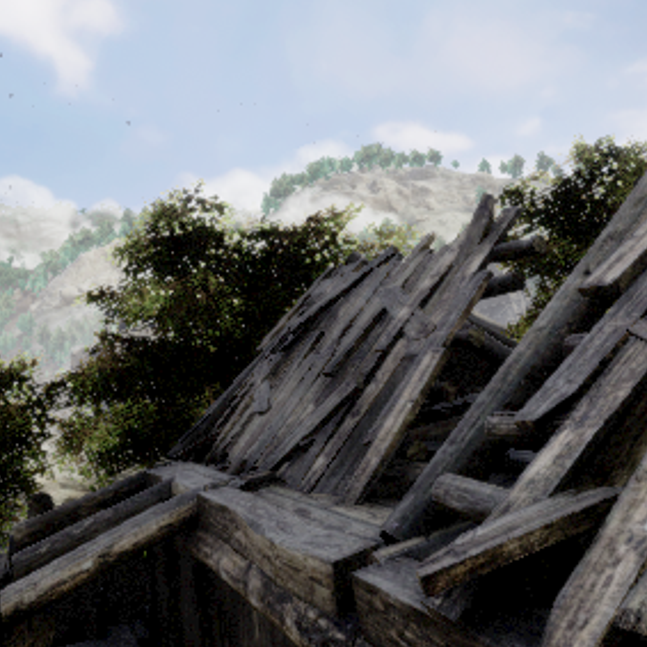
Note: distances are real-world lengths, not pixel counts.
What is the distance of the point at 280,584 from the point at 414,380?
2623mm

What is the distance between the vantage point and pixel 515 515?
404 centimetres

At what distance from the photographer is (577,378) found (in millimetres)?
4823

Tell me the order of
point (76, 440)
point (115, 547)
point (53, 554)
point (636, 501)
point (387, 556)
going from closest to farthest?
1. point (636, 501)
2. point (387, 556)
3. point (115, 547)
4. point (53, 554)
5. point (76, 440)

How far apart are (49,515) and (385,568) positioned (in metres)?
9.63

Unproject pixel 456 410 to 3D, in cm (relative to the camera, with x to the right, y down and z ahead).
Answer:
(213, 130, 1221)

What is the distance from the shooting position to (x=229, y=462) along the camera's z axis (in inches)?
481

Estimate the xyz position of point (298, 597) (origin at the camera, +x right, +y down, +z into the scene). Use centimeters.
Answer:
(-21, 217, 651)

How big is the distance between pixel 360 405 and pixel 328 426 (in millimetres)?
560

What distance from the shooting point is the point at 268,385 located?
13.1m

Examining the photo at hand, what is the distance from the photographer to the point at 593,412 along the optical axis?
445 cm

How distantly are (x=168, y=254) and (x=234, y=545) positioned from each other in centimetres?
1366

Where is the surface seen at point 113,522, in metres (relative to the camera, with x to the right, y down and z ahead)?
(-3.11, 2.82, 11.55)

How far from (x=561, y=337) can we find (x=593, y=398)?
1.85 meters

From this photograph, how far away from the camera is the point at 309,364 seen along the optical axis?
12.2m

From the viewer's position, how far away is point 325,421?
9.81 m

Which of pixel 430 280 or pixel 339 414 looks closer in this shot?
pixel 339 414

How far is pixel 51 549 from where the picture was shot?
36.8ft

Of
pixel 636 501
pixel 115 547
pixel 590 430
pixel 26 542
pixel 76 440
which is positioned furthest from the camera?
pixel 76 440

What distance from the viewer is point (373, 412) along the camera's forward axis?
9.04 meters

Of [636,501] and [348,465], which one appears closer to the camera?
[636,501]

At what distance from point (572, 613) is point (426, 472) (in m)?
2.59

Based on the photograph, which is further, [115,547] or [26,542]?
[26,542]
